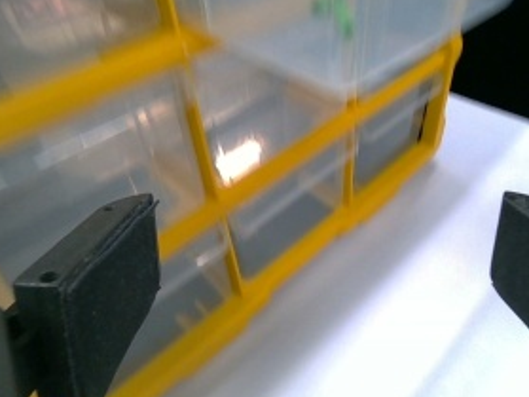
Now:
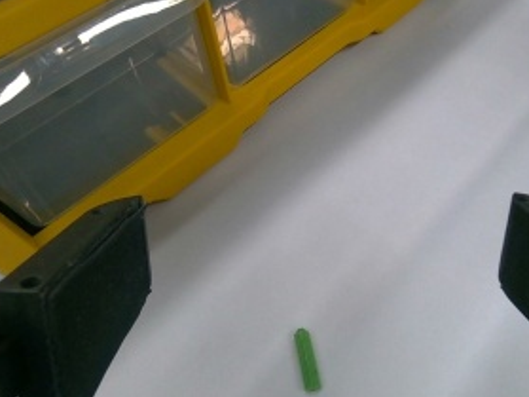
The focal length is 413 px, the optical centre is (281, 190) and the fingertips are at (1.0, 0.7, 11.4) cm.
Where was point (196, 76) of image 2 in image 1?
[217, 272]
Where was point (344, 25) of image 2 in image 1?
[332, 224]
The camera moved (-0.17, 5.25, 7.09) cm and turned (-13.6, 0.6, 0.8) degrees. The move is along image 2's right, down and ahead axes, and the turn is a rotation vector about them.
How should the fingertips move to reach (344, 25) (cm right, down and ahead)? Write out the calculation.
Match in image 1: (332, 224)
Lens distortion: small
Corrected for the turn = (332, 224) rotated by (13.6, -0.6, -0.8) degrees = (328, 125)
Disparity in y = 125 − 25 = 100 px
Pixels from centre = 125 − 190 = -65 px
Depth = (focal length × move down − pixels from centre × move ahead) / disparity = (413 × 5.25 − (-65) × 7.09) / 100 = (2168.25 − (-460.85)) / 100 = 2629.1 / 100 = 26.3 cm
Right of the camera = (x − centre x) × depth / focal length = (344 − 281) × 26.3 / 413 = 4.0 cm
Down from the camera = (y − centre y) × depth / focal length = (25 − 190) × 26.3 / 413 = -10.5 cm
Offset = (right, down, depth) − fingertips = (4.0, -10.5, 26.3) − (1.0, 0.7, 11.4) = (3.0, -11.2, 14.9) cm
Between the fingers? no
